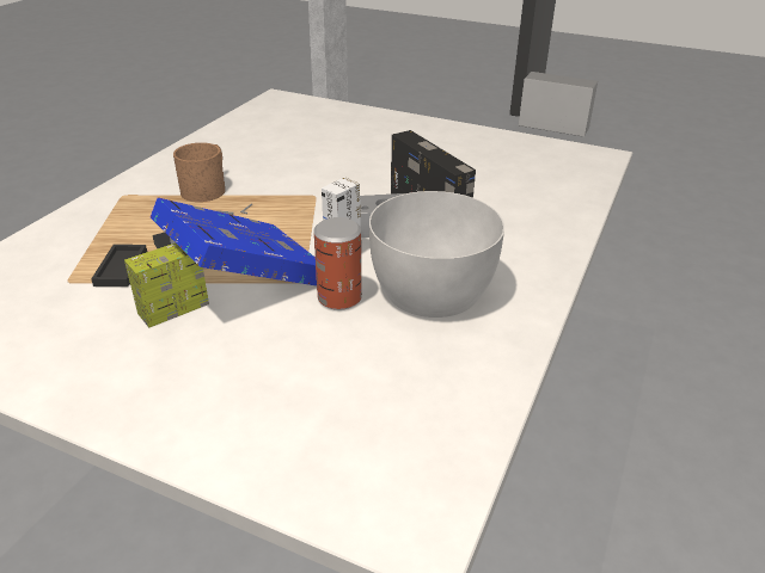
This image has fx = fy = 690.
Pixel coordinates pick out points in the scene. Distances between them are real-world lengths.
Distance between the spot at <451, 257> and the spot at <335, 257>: 0.231 m
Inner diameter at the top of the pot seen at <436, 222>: 0.188 m
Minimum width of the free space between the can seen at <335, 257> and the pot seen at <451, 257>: 0.013 m
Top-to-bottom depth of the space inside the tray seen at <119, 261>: 0.009 m
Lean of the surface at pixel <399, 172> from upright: 0°
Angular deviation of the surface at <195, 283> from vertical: 0°
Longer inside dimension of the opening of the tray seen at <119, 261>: 0.089 m
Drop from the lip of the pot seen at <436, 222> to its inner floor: 0.113 m
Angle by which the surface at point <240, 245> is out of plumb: 60°
